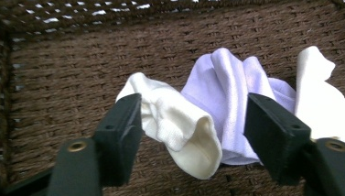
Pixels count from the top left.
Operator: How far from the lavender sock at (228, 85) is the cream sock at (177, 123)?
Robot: Roughly 48 mm.
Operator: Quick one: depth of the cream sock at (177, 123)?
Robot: Approximately 129 mm.
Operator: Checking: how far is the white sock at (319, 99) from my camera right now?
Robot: Estimated at 157 mm.
